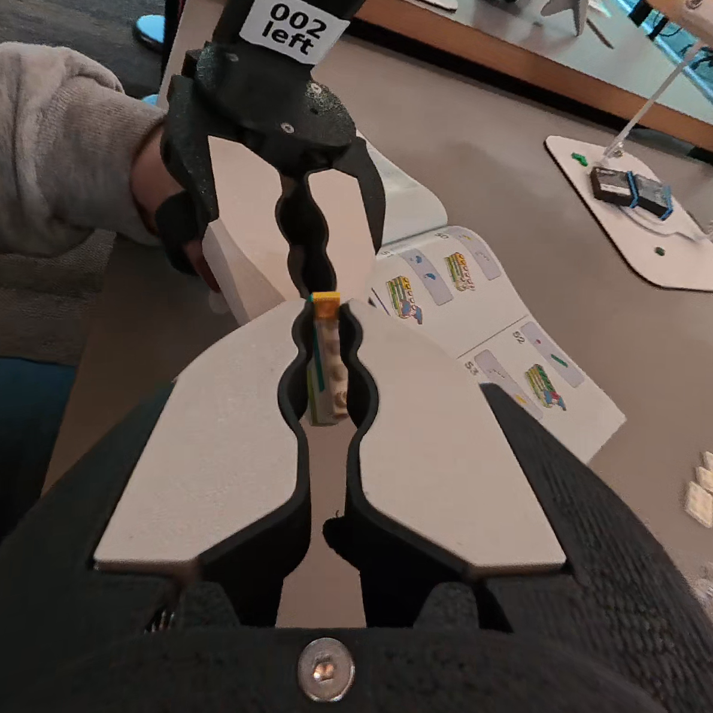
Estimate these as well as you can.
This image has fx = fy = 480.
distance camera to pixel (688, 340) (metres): 0.432
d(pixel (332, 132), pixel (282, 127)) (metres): 0.026
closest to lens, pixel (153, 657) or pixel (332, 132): pixel (153, 657)
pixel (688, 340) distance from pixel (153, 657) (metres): 0.489
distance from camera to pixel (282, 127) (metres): 0.188
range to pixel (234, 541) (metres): 0.067
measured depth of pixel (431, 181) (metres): 0.423
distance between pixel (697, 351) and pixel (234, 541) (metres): 0.472
